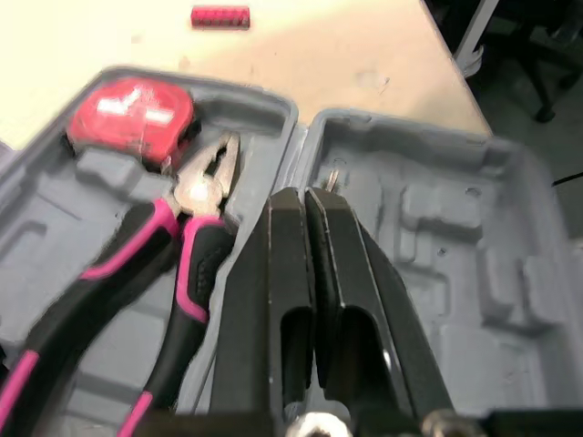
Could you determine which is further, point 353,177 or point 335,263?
point 353,177

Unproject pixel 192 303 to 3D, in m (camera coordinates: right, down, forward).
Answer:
(-0.034, 0.029, 0.122)

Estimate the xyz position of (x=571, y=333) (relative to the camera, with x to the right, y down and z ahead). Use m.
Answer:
(0.094, 0.039, 0.117)

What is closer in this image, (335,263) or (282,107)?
(335,263)

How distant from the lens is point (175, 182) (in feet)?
0.525

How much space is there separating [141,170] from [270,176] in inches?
2.40

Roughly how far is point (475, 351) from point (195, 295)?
100 mm

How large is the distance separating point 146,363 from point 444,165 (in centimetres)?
15.6

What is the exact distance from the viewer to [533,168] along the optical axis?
0.156 metres

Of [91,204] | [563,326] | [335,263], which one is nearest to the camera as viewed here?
[335,263]

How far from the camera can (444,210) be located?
0.497ft

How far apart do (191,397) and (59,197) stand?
0.385ft

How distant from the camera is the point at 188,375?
112 millimetres

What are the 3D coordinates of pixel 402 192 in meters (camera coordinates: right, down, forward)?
(0.052, -0.012, 0.165)

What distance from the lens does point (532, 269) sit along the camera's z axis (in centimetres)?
13.2

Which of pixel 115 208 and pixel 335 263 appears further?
pixel 115 208

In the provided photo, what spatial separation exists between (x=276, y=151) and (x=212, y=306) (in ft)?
0.248

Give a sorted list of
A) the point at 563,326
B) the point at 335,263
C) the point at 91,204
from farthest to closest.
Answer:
the point at 91,204, the point at 563,326, the point at 335,263

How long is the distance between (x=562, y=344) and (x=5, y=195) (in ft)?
0.736

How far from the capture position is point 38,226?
0.157 meters

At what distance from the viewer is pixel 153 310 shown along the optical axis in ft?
0.447

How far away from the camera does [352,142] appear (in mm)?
178

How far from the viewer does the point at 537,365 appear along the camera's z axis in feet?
0.408
